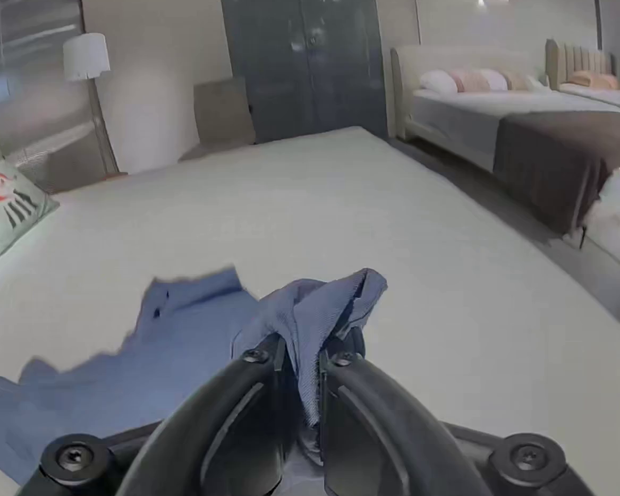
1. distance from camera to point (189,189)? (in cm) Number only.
93.2
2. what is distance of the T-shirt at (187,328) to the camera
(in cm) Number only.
39.8
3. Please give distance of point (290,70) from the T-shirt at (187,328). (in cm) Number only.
272.0
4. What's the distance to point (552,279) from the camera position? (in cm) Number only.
38.0
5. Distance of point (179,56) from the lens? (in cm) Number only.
219.5
